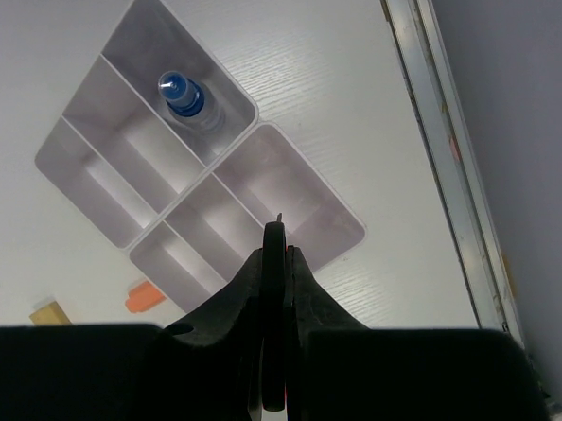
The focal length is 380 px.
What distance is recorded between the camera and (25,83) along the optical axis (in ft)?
1.09

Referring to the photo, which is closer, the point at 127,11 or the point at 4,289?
the point at 127,11

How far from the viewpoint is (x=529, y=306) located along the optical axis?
39.3 centimetres

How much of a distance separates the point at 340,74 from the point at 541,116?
0.17m

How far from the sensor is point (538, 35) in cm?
25.8

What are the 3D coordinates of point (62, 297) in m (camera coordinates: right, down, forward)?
(-0.207, 0.083, 0.358)

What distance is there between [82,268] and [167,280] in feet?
0.34

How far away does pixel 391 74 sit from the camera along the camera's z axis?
353 mm

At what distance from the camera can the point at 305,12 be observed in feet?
1.12

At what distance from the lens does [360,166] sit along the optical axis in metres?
0.36

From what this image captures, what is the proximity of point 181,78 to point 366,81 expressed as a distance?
0.662 feet

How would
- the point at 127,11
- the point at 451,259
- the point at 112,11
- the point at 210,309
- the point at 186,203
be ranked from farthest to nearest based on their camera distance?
the point at 451,259
the point at 112,11
the point at 186,203
the point at 127,11
the point at 210,309

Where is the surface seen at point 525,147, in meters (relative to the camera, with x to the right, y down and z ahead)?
(0.210, -0.054, 0.311)

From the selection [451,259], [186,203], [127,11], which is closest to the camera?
[127,11]

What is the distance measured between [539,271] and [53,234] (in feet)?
1.52

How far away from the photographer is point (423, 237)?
37.6 cm

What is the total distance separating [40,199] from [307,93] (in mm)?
265

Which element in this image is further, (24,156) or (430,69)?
(430,69)

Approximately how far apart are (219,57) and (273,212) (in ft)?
0.49

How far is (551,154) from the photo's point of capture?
28.7 centimetres

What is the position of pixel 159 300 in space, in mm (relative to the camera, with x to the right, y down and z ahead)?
(-114, 85, 355)

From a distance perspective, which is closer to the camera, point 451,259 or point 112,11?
point 112,11

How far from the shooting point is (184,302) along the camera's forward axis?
0.31 metres
